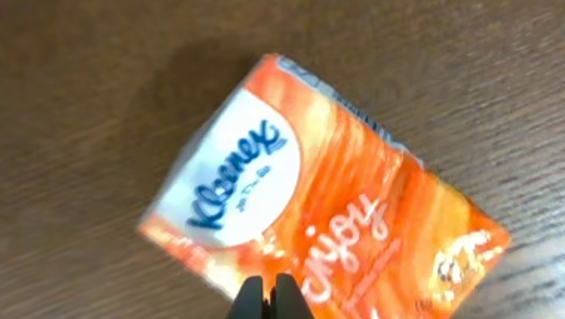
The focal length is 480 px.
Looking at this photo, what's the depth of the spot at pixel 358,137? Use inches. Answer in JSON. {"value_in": 4.4}
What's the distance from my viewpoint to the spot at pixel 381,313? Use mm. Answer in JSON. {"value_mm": 112}
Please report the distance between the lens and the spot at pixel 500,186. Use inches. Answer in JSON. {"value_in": 5.6}
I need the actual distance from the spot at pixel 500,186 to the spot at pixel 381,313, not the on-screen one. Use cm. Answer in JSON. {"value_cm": 5.7}
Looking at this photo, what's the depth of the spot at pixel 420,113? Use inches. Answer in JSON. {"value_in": 5.5}
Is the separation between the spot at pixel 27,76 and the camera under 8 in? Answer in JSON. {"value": true}
